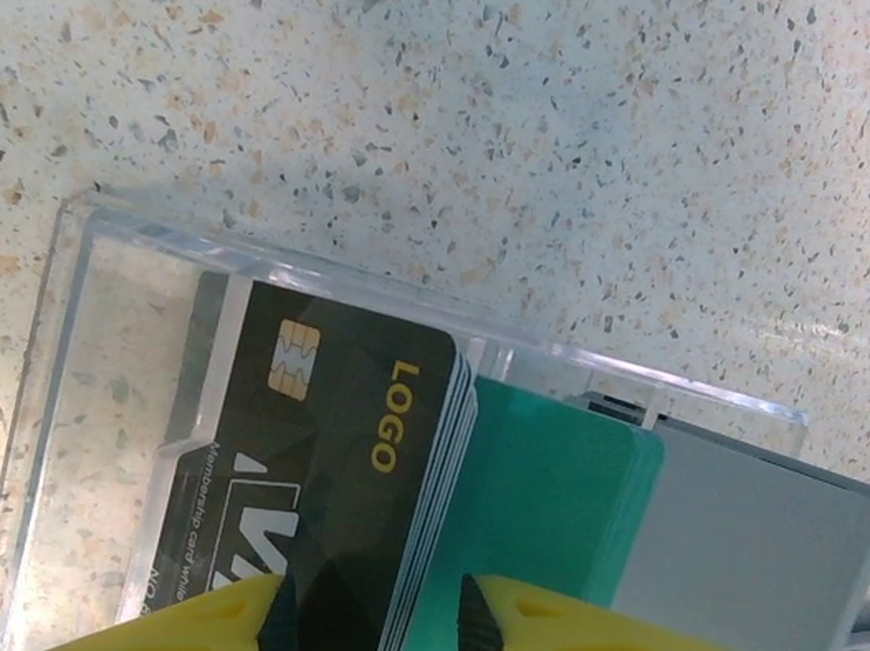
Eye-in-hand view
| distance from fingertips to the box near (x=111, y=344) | 0.066 m |
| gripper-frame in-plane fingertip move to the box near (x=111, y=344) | left 0.048 m / up 0.024 m |
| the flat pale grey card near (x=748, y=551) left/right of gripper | right |
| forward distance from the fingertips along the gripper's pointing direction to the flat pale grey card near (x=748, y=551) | 0.016 m |
